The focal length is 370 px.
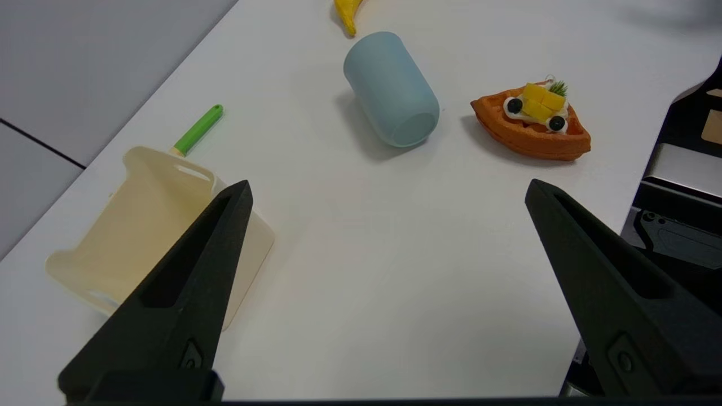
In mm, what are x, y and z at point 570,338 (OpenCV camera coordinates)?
(161, 102, 284)

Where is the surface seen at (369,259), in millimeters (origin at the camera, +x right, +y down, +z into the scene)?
(2, 49, 348)

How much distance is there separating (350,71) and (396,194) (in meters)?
0.140

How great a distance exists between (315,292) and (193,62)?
1.310 ft

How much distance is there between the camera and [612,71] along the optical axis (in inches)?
14.94

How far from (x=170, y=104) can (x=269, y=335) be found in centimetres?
35.6

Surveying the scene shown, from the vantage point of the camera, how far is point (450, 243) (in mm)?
338

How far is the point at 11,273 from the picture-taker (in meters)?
0.430

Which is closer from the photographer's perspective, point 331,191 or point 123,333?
point 123,333

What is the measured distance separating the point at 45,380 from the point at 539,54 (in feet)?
2.054

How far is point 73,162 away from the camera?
464mm

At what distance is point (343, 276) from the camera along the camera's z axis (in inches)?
13.64

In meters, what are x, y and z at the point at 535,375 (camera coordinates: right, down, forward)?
(0.130, 0.130, 0.279)

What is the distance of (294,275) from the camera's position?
0.357 metres

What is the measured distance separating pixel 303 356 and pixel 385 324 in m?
0.079

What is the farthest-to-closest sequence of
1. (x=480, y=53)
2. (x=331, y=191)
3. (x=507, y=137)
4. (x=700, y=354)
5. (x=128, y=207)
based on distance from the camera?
(x=480, y=53) > (x=331, y=191) > (x=507, y=137) > (x=128, y=207) > (x=700, y=354)

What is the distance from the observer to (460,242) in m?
0.336

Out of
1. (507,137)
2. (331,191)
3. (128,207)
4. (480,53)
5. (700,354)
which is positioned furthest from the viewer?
(480,53)

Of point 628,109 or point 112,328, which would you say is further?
point 628,109

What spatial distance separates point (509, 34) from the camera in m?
0.430

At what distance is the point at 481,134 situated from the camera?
380 millimetres

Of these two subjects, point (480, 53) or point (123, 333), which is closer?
point (123, 333)

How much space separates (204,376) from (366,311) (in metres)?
0.277
